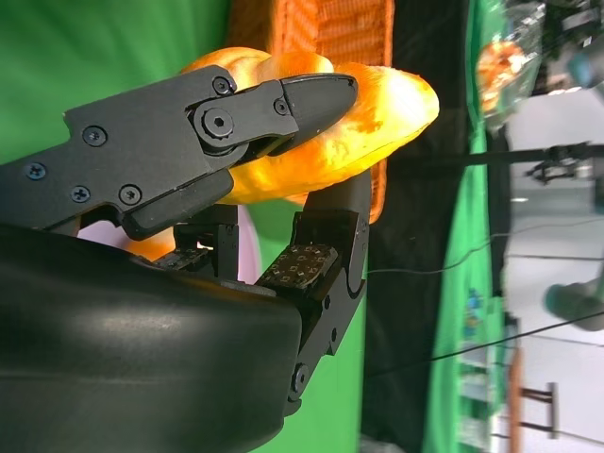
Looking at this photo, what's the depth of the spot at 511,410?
31.4 in.
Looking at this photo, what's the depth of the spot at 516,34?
30.8 in.
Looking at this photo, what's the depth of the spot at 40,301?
2.3 in.
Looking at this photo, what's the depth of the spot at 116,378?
2.5 in.
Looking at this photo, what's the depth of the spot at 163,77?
10.3 in.
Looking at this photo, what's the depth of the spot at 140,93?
3.5 in.
